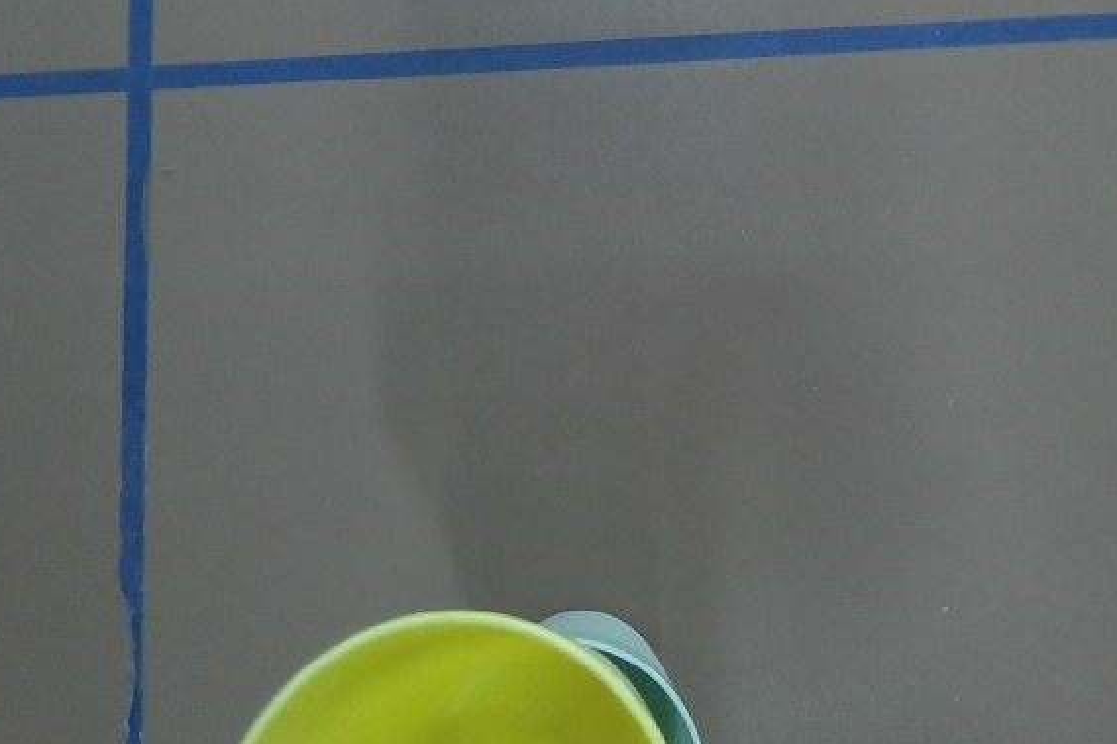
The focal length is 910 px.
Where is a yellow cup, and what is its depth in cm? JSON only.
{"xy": [436, 711], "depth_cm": 21.8}
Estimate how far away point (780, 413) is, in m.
0.341
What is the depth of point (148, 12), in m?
0.362
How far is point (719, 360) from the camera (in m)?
0.343
